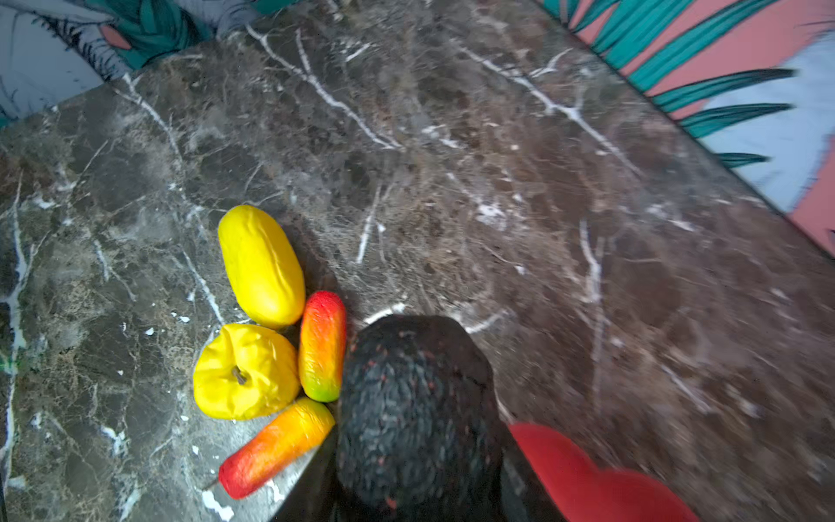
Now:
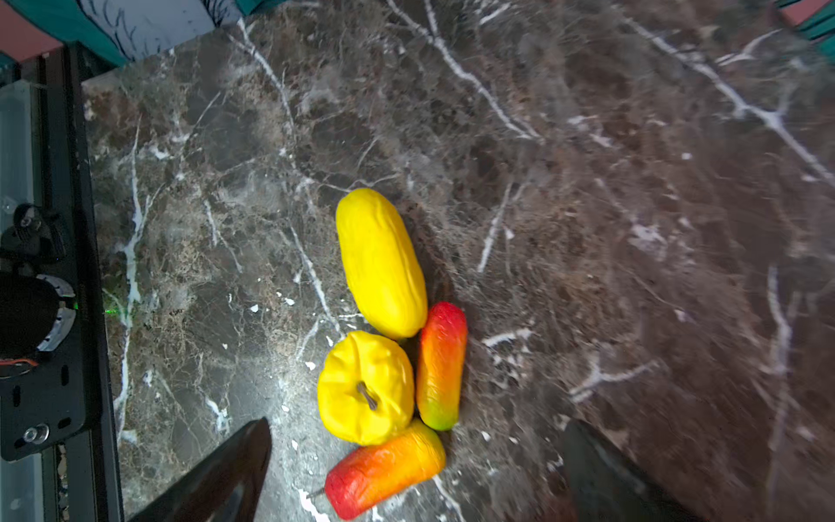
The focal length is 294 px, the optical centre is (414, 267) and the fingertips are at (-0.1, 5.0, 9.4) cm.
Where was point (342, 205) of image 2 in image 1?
[222, 222]
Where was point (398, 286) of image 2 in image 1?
[269, 280]
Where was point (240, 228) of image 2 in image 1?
[132, 260]
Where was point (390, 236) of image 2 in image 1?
[259, 240]
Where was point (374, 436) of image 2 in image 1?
[246, 408]
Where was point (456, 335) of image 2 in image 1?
[329, 315]
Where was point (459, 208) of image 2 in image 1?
[338, 213]
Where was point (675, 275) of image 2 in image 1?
[514, 239]
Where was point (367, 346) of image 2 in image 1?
[238, 334]
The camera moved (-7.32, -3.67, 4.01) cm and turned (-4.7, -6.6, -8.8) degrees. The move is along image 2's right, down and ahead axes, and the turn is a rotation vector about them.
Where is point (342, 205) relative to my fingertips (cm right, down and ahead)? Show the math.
Same point in image 1: (222, 222)
Lens distortion: small
Corrected for the turn = (222, 222) rotated by (4.7, 6.6, 8.8) degrees = (274, 175)
Parallax in x = 274 - 342 = -68 px
Pixels from centre = 274 - 414 = -140 px
Depth = (focal length * move right - pixels from centre * move ahead) / parallax = (294 * (-7.32) - (-140) * 4.01) / (-68) = (-2152.08 - (-561.4)) / (-68) = -1590.68 / (-68) = 23.4 cm
Right of the camera ~ -5.7 cm
Down from the camera ~ -4.6 cm
From the fingertips = (right, down, depth) - fingertips = (-5.7, -4.6, 23.4) - (-0.1, 5.0, 9.4) = (-5.6, -9.6, 14.0) cm
Between the fingers? no
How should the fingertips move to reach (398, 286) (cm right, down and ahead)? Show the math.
Same point in image 1: (269, 280)
Lens distortion: small
Corrected for the turn = (269, 280) rotated by (4.7, 6.6, 8.8) degrees = (310, 237)
Parallax in x = 310 - 398 = -88 px
Pixels from centre = 310 - 414 = -104 px
Depth = (focal length * move right - pixels from centre * move ahead) / parallax = (294 * (-7.32) - (-104) * 4.01) / (-88) = (-2152.08 - (-417.04)) / (-88) = -1735.04 / (-88) = 19.7 cm
Right of the camera = (x - centre x) * depth / focal length = (398 - 414) * 19.7 / 294 = -1.1 cm
Down from the camera = (y - centre y) * depth / focal length = (286 - 267) * 19.7 / 294 = 1.3 cm
From the fingertips = (right, down, depth) - fingertips = (-1.1, 1.3, 19.7) - (-0.1, 5.0, 9.4) = (-1.0, -3.7, 10.3) cm
Between the fingers? no
